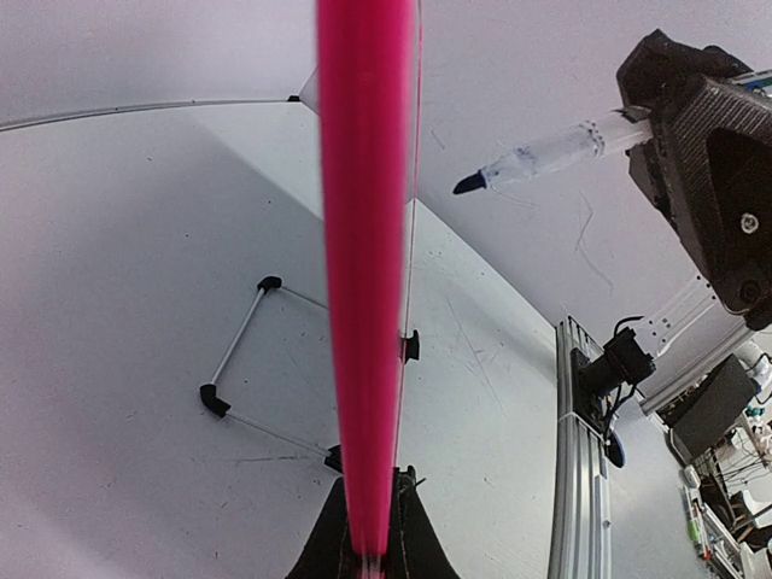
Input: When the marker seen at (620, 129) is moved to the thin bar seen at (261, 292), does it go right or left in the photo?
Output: left
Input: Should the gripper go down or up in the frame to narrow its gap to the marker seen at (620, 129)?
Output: up
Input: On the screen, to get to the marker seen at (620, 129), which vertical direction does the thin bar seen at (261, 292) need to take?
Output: up
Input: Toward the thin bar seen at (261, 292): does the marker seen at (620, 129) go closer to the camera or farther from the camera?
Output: farther
